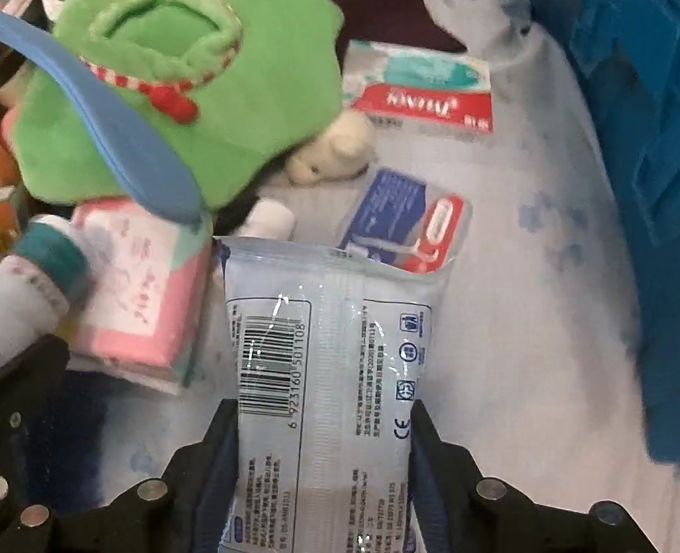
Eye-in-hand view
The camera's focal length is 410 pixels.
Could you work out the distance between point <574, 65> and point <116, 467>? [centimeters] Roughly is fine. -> about 42 cm
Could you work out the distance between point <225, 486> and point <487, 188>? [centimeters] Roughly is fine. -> about 21 cm
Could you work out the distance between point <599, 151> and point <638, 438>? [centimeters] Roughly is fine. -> about 20 cm
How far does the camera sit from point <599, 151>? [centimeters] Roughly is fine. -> about 26 cm
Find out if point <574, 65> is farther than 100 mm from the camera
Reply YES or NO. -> YES
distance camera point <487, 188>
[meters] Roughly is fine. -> about 0.23 m
